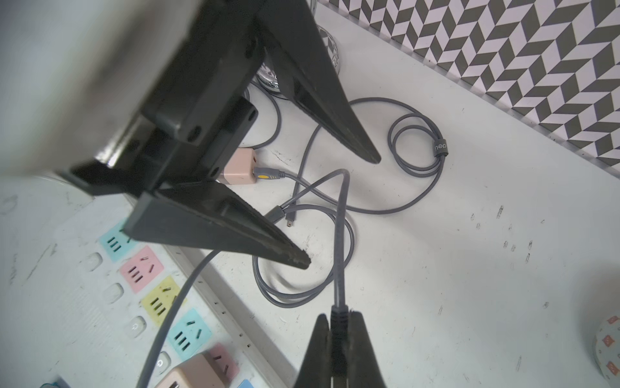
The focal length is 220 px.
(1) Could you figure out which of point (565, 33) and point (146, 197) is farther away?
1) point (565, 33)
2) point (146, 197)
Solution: 1
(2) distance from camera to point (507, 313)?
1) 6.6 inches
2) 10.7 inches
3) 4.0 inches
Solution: 2
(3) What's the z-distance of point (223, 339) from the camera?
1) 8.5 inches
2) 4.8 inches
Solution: 1
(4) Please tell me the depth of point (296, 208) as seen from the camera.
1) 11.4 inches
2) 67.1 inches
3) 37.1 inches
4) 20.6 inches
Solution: 1
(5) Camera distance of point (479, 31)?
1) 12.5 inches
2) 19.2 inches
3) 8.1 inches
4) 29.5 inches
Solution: 1
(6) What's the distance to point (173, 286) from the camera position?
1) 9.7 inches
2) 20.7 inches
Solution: 1
